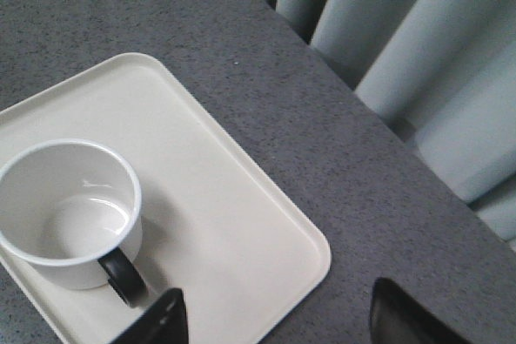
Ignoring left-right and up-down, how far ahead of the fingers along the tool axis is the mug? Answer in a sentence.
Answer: Only counting the approach direction, the mug is forward of the fingertip plane by 23.3 cm.
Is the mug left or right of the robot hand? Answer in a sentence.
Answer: Relative to the end effector, the mug falls on the left.
